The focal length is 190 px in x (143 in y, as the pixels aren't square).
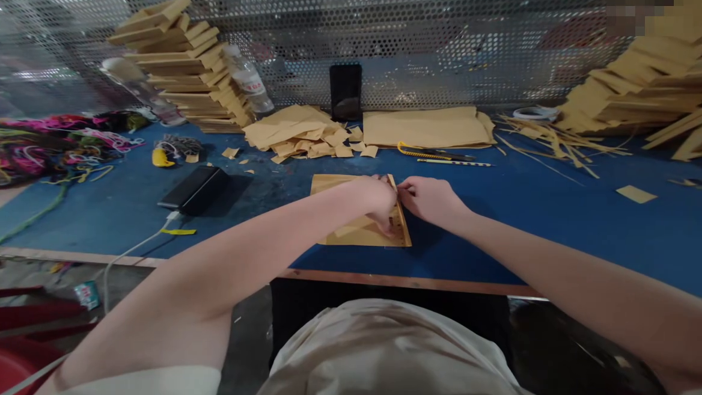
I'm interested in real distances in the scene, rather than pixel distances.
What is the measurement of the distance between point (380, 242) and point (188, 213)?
38.2cm

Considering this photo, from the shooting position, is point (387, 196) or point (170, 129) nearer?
point (387, 196)

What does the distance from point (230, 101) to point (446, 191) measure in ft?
1.81

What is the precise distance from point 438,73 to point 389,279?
945mm

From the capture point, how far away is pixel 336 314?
0.39 m

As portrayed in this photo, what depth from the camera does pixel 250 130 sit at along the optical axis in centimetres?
47.8

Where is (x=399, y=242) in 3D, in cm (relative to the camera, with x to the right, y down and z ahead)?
(7.8, 9.5, 31.9)

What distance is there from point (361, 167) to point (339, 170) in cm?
4.9

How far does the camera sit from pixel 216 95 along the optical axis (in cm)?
40.2

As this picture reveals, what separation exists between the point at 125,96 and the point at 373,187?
0.88 metres

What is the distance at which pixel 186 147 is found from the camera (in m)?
0.46

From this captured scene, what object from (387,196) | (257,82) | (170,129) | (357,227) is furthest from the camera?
(170,129)

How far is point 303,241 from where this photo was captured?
217mm

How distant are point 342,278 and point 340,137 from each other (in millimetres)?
406

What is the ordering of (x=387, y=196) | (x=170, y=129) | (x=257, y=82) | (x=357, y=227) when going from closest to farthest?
(x=387, y=196), (x=357, y=227), (x=257, y=82), (x=170, y=129)

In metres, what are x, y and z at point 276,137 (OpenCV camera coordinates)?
(-0.187, -0.198, 0.460)

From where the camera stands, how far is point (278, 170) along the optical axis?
0.43m

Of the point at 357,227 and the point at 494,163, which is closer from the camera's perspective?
the point at 357,227

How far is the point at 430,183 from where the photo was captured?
30.8cm

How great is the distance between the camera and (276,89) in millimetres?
691

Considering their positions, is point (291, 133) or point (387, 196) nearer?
point (387, 196)

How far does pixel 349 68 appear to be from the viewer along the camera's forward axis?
0.47 meters

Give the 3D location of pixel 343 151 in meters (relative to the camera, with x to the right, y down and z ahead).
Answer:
(-0.020, -0.145, 0.457)
